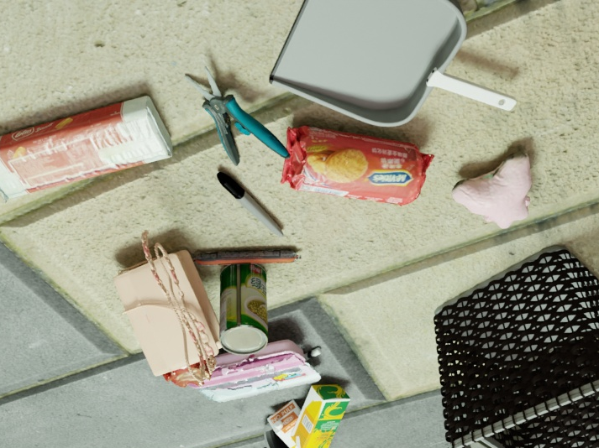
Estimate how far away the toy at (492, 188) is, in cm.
95.8
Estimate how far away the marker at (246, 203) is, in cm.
99.4
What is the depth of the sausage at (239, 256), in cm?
107.0
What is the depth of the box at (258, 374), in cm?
124.9
